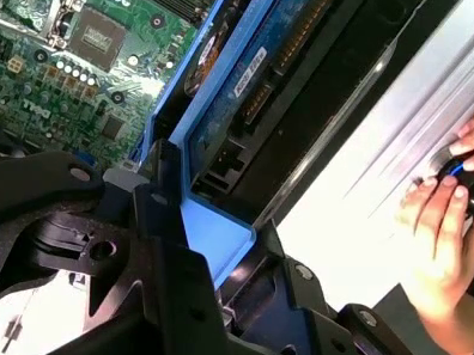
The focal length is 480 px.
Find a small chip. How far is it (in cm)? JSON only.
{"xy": [97, 37], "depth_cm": 40.3}
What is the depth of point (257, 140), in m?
0.137
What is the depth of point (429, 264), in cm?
47.8
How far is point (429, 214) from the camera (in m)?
0.462
